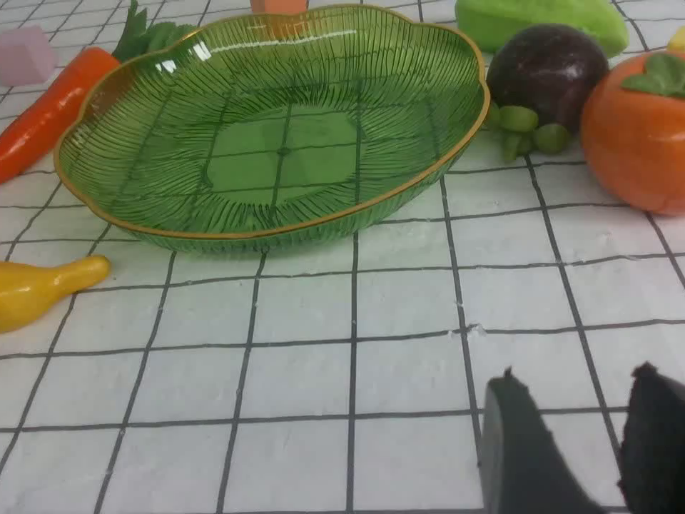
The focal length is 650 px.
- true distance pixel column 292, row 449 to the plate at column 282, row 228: 9.8 centimeters
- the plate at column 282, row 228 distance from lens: 29.4 centimeters
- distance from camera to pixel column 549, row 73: 33.8 centimeters
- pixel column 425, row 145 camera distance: 38.1 centimeters
